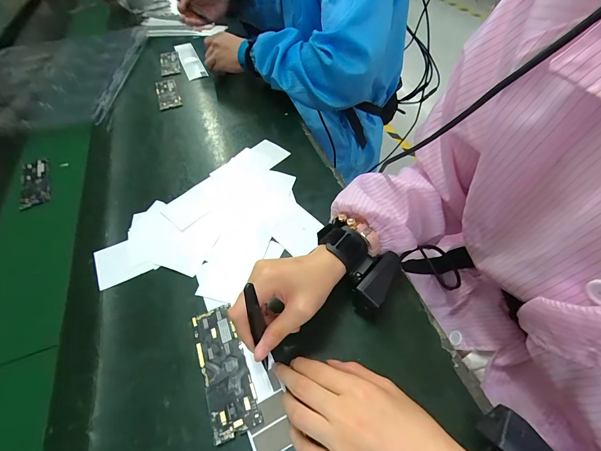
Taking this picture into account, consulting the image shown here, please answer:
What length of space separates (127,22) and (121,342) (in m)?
1.084

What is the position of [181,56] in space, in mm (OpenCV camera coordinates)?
(-304, -431, 753)

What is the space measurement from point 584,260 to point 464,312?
0.238 metres

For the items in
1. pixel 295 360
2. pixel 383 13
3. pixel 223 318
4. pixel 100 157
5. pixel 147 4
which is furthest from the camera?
pixel 147 4

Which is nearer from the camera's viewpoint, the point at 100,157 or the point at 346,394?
the point at 346,394

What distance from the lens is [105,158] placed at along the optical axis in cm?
53.8

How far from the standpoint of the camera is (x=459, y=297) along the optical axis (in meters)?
0.407

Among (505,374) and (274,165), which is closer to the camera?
(505,374)

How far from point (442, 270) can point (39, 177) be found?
68.5 centimetres

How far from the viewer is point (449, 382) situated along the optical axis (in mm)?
290

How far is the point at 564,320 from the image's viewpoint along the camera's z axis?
7.84 inches

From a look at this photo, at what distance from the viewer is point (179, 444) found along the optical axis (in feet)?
0.867

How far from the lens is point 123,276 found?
16.65 inches

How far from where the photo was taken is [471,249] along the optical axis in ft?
1.012

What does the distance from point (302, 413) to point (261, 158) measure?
37.5cm

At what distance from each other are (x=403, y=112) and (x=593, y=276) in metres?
0.629

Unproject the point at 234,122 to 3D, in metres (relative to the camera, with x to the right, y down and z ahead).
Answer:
(-0.124, -0.192, 0.552)

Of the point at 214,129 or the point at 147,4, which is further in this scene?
the point at 147,4

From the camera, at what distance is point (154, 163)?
49.4cm

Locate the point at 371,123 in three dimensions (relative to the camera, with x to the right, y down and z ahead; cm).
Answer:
(18.1, -26.0, 75.4)

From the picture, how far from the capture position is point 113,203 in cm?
42.8

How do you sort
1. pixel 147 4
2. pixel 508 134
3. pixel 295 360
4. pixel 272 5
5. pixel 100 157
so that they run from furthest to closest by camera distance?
pixel 147 4
pixel 272 5
pixel 100 157
pixel 295 360
pixel 508 134

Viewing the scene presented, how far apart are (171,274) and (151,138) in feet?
1.008
